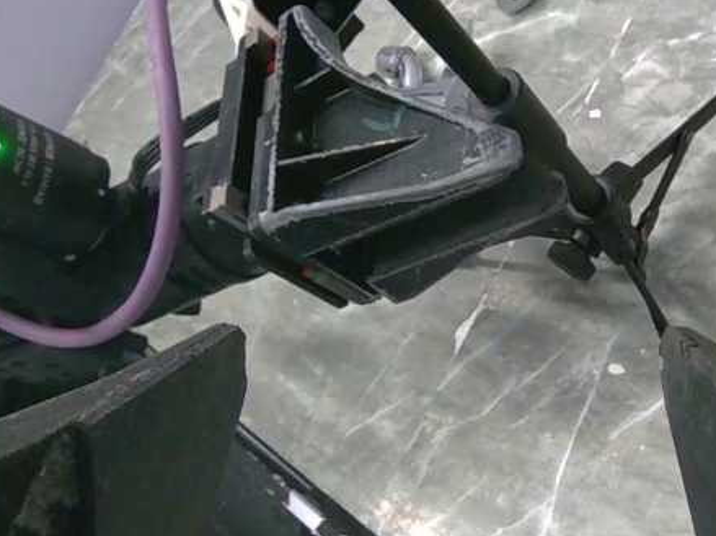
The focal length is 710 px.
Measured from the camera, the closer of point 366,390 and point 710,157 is point 710,157.
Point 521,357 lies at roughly 14.0 in from the camera.
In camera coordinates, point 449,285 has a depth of 15.6 in.
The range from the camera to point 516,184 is 8.7 in.
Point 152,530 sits 4.5 in from the camera.
